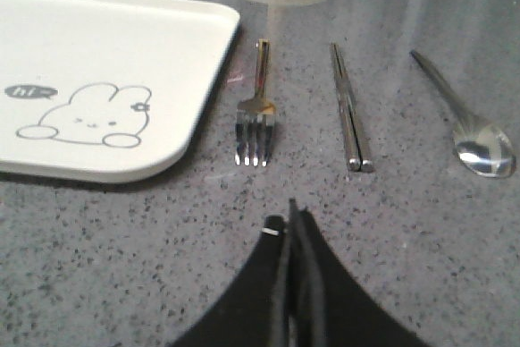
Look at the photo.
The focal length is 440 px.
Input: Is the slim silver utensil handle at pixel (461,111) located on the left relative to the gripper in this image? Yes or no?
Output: No
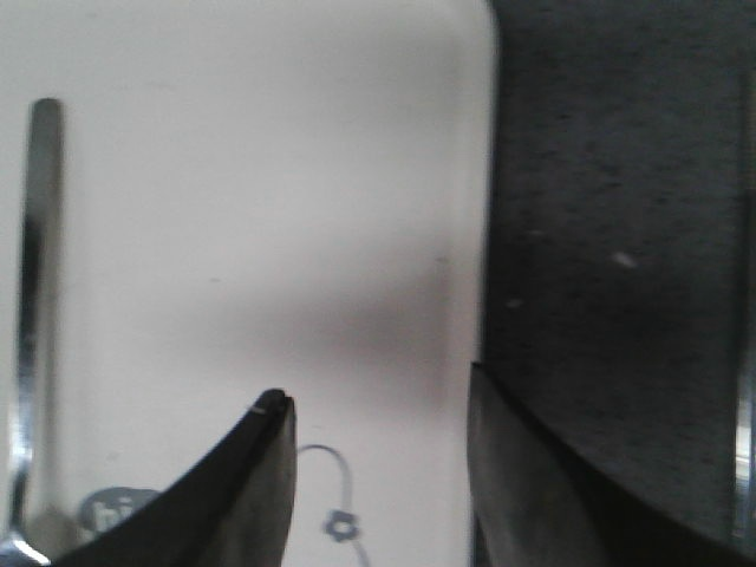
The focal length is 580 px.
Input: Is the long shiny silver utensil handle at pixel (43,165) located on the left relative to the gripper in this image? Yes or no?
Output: Yes
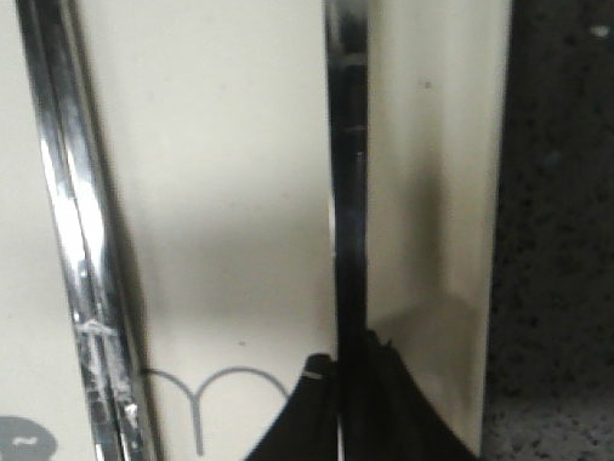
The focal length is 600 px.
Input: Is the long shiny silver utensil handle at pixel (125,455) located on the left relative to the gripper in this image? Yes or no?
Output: Yes
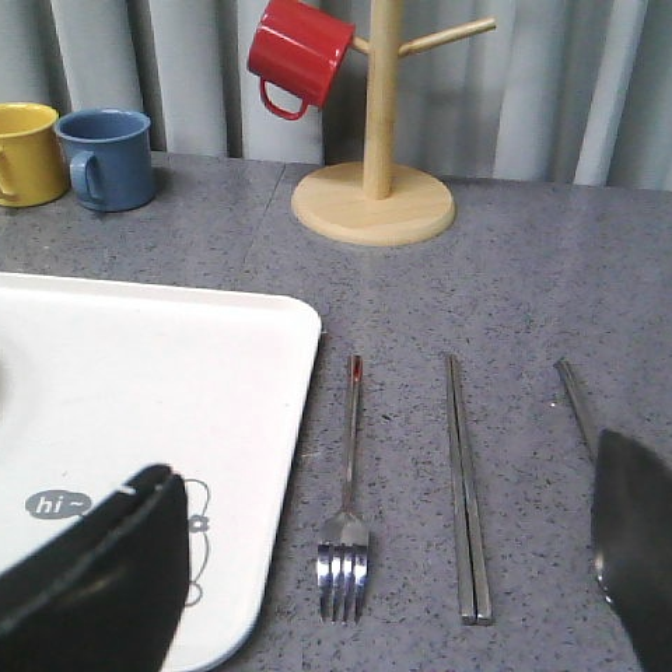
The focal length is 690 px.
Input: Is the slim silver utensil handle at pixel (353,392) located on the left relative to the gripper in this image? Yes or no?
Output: Yes
